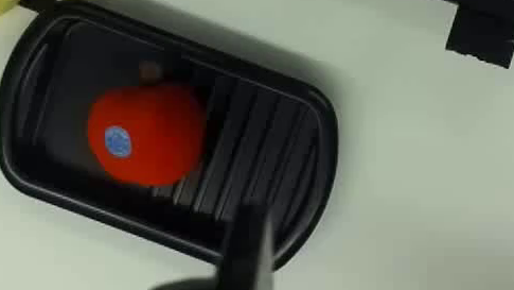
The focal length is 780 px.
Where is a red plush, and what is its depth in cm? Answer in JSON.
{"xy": [143, 126], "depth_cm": 52.2}
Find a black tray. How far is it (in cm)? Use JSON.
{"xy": [270, 146], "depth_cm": 58.8}
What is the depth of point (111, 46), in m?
0.584
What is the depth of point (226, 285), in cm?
12.5
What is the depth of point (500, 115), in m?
0.586
